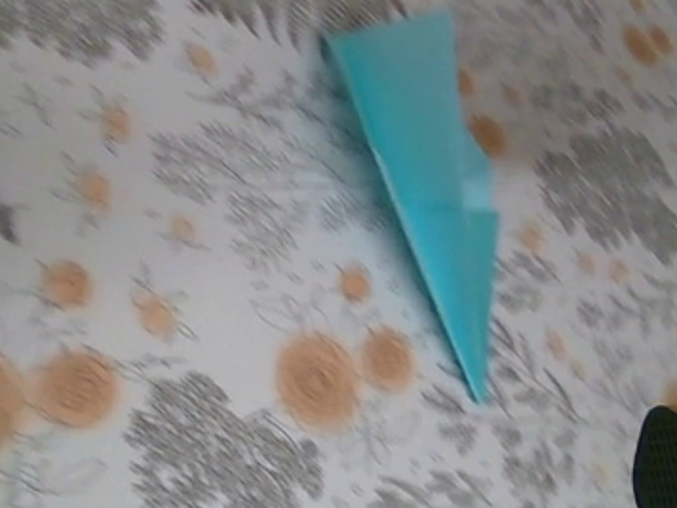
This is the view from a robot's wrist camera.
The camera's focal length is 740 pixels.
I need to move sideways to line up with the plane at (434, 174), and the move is 8.5 cm to the right.
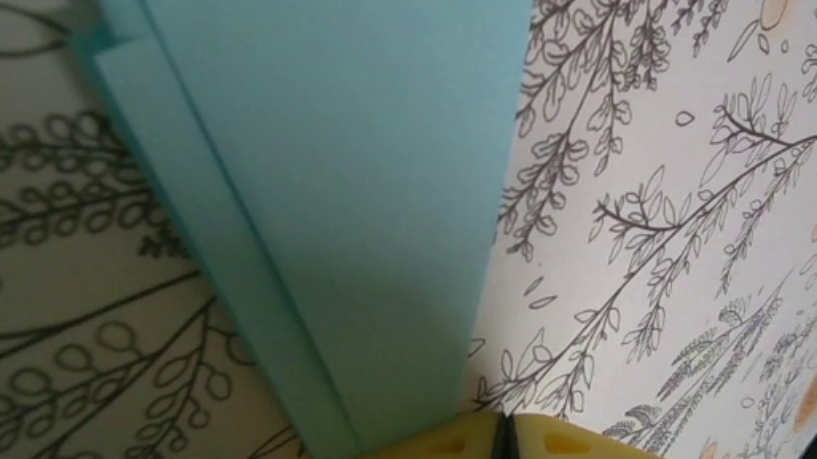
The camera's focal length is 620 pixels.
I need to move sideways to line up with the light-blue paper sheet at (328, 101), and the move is 1.6 cm to the left.
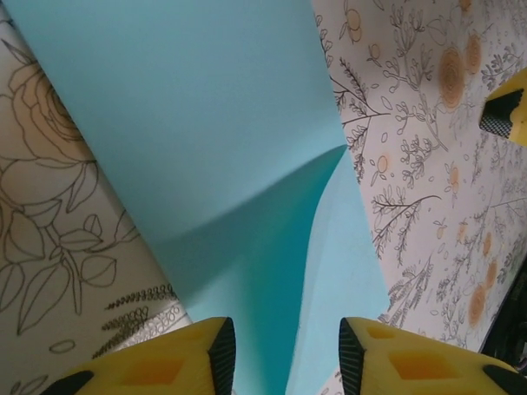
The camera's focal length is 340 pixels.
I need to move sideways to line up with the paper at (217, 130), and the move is 2.3 cm to the left.
